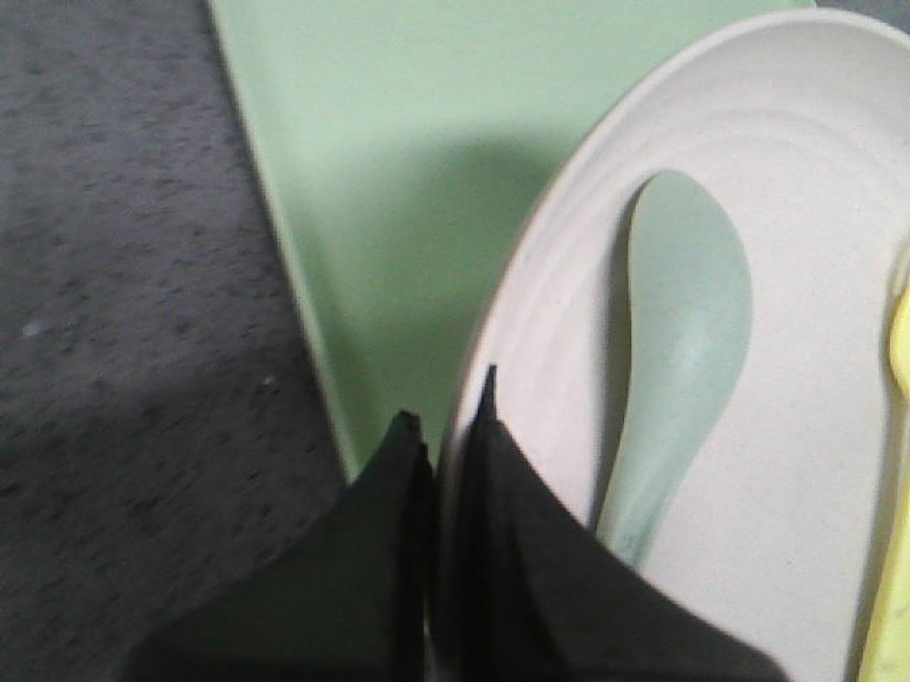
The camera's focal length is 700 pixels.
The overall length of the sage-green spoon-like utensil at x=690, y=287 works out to 3 inches.
